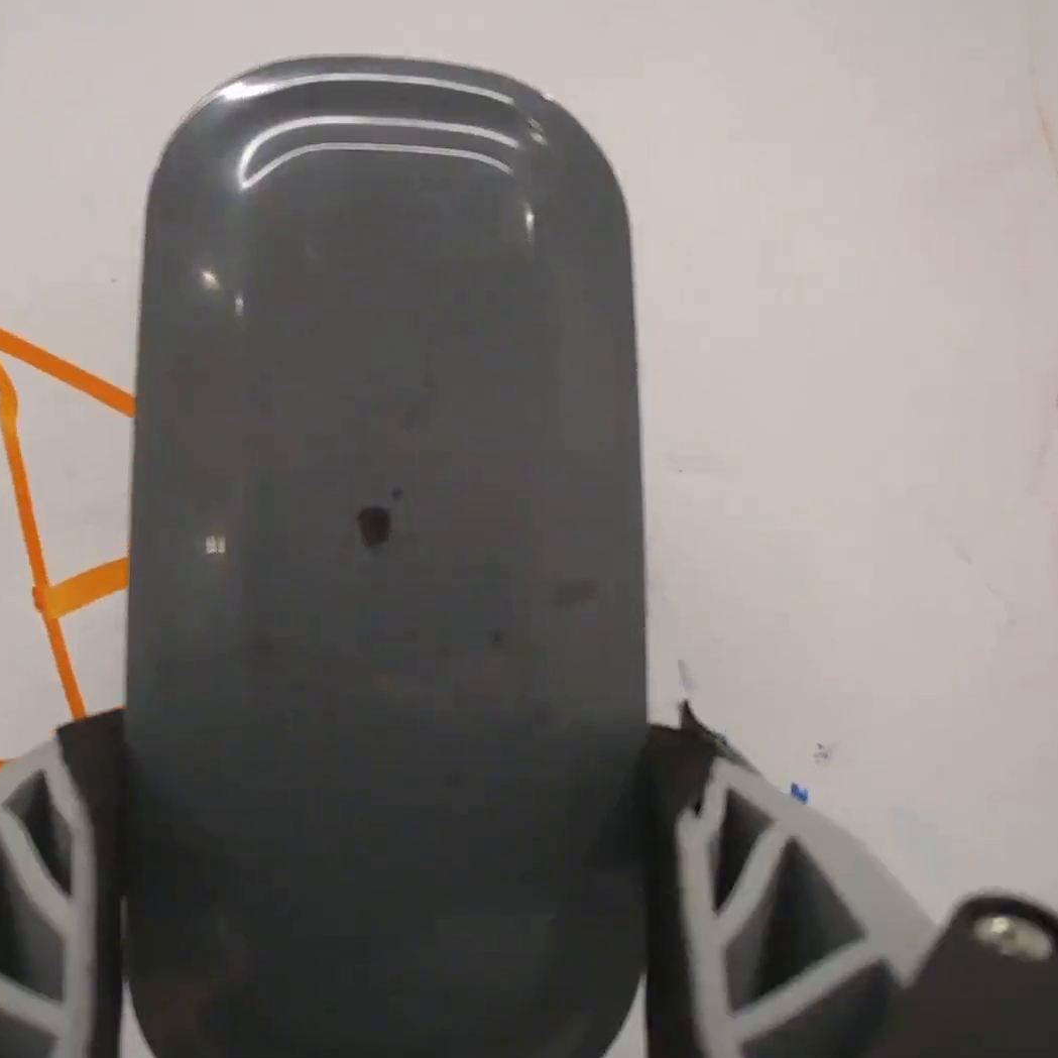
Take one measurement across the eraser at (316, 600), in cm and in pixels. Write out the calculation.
Actual span ≈ 5.8 cm
Edge pixels: (128, 600), (644, 600)
Apparent span = 644 - 128 = 516 px
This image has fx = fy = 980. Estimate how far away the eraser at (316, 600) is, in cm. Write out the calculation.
Distance = focal length * actual span / apparent span = 980 * 5.8 / 516 = 11.0 cm
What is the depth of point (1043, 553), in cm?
18.4
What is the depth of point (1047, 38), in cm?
18.6
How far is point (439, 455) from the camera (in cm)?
11.0
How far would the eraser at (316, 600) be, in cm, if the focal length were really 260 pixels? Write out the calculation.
Distance = focal length * actual span / apparent span = 260 * 5.8 / 516 = 2.9 cm
